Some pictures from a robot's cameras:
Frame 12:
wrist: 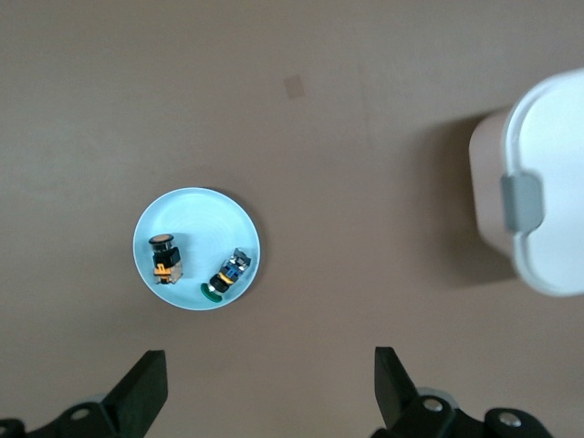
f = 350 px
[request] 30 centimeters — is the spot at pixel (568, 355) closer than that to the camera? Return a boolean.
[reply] false
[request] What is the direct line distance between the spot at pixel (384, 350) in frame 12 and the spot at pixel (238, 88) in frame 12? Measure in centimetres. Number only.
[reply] 43.6
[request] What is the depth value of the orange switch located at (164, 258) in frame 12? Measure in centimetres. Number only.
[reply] 49.8
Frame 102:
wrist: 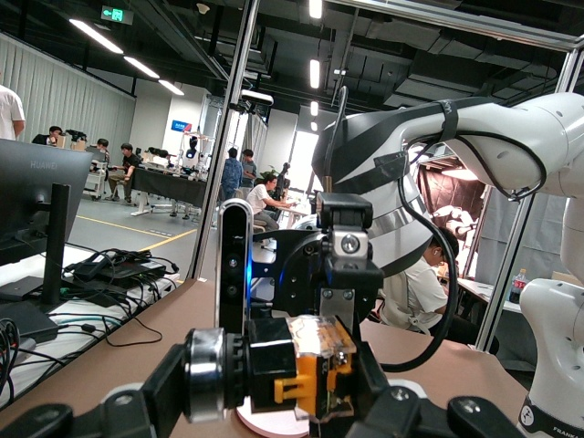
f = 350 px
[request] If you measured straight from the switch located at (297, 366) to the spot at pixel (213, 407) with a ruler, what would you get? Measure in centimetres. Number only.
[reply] 3.3
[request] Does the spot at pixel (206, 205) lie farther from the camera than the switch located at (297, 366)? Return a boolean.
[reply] true
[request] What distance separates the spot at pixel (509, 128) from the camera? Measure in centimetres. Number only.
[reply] 44.6
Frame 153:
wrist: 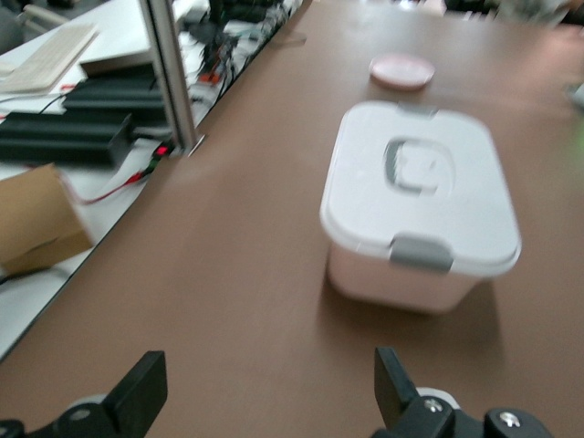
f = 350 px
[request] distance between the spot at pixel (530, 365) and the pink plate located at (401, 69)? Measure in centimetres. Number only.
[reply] 85.6
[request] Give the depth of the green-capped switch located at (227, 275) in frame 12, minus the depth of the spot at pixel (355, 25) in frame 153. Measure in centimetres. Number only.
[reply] -84.2
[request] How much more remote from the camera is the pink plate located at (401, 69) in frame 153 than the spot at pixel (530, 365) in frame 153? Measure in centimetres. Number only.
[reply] 57.3
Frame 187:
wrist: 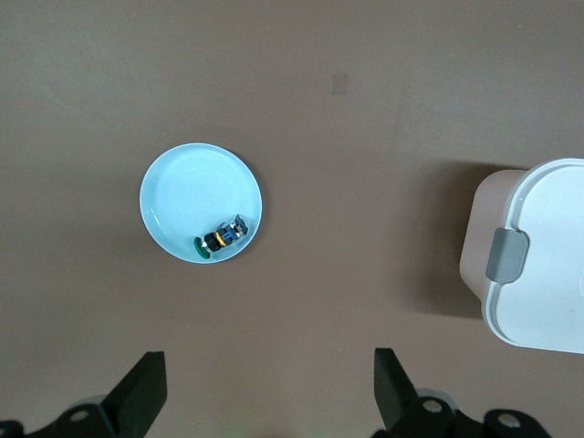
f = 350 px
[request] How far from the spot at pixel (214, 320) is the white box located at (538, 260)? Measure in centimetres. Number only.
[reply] 47.7
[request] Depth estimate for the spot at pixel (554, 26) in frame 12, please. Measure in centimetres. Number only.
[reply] 48.0
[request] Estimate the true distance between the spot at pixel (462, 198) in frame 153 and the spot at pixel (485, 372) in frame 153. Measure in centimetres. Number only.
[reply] 22.6
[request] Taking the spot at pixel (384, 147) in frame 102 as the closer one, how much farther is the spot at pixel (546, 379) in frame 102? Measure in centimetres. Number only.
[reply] 31.2
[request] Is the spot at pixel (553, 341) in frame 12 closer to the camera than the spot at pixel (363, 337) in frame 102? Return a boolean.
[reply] true
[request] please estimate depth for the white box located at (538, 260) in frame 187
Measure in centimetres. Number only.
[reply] 40.6
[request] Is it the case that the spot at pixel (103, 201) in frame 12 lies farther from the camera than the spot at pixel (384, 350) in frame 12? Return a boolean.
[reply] true
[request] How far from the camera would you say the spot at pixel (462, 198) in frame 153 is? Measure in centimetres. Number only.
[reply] 44.2
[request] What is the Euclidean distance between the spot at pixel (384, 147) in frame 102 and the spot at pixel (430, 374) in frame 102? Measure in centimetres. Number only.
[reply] 93.6
